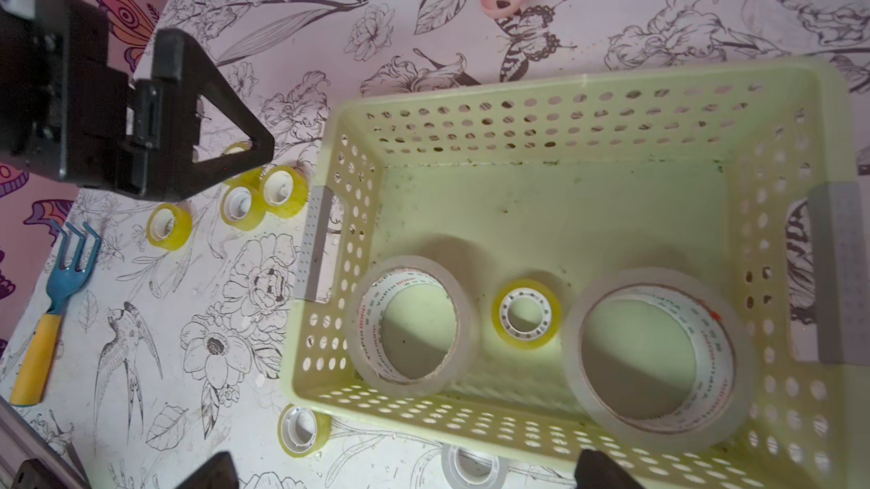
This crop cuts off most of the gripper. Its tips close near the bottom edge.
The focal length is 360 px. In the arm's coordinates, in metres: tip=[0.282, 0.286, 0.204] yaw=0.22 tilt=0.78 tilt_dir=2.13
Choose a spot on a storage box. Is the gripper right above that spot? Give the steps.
Storage box: at (567, 193)
Where the gripper would land: (479, 419)
Error right in the image ≈ 0.071 m
Error up in the image ≈ 0.158 m
Image right, in the arm's axes = (cos(yaw), sin(yaw)) = (cos(0.22), sin(0.22)) = (0.976, 0.218)
Image up, in the arm's axes = (-sin(yaw), cos(yaw)) = (-0.218, 0.976)
Move = error right * image right + error up * image up = 0.071 * (0.976, 0.218) + 0.158 * (-0.218, 0.976) = (0.035, 0.170) m
Goal = tip + move = (0.282, 0.286) + (0.035, 0.170) = (0.317, 0.456) m
Distance to move = sqrt(0.035^2 + 0.170^2) = 0.174 m
Lined up (within 0.02 m)? 0.174 >= 0.02, so no
